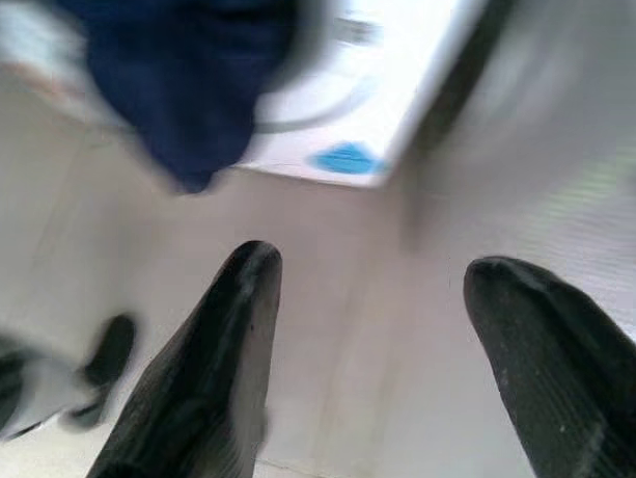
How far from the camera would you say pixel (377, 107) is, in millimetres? I'd say 490 millimetres.
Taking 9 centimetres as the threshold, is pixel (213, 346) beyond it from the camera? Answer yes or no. No
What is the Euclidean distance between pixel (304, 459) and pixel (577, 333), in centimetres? About 69.3 centimetres.
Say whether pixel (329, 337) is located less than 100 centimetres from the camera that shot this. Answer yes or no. Yes
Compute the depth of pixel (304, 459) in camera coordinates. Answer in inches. Maybe 26.3 inches.
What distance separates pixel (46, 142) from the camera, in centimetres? Close to 80.6 centimetres.
